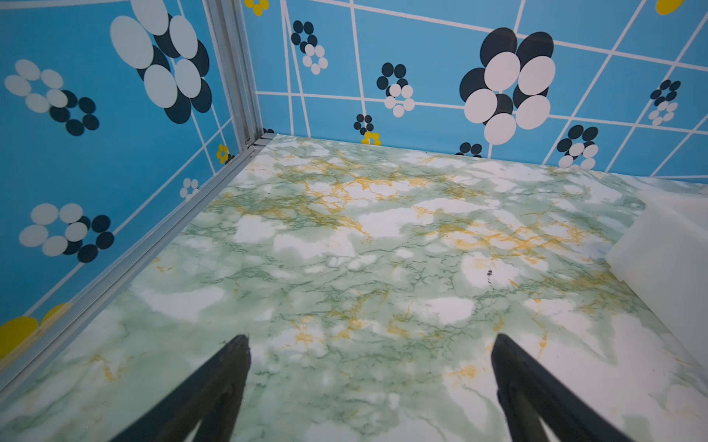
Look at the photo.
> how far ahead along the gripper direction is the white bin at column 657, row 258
11.0 cm
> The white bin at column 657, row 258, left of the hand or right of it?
right
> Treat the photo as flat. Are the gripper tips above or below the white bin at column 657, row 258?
below
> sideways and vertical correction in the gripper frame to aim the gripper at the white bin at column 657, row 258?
right 25.7 cm / down 5.0 cm
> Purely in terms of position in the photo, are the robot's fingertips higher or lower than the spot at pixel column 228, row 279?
lower
